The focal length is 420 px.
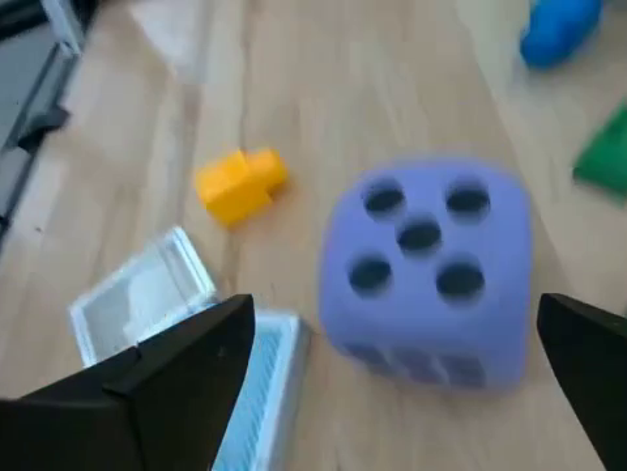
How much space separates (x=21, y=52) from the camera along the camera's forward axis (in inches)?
23.53

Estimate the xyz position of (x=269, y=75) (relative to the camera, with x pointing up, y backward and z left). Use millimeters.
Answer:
(141, -378, 37)

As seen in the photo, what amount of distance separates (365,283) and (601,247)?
5.35 inches

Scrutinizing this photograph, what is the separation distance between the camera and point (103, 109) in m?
0.45

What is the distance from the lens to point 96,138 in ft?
1.40

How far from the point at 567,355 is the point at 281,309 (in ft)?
0.60

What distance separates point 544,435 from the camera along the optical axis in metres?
0.17

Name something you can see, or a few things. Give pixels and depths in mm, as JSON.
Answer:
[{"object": "purple die", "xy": [425, 271], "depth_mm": 146}]

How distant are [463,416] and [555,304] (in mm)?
117

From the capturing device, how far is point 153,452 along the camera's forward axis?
0.07 meters

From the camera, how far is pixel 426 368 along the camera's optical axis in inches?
6.25

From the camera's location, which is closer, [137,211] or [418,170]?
[418,170]

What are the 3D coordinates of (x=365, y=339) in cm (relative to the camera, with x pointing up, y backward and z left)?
(-3.6, -14.5, -1.8)

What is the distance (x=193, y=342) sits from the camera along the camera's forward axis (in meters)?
0.08

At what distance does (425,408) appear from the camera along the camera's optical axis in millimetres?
196

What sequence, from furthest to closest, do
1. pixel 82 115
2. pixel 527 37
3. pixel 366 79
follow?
pixel 82 115 > pixel 366 79 > pixel 527 37

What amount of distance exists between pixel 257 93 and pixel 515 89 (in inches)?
8.21

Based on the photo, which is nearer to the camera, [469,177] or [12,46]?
[469,177]
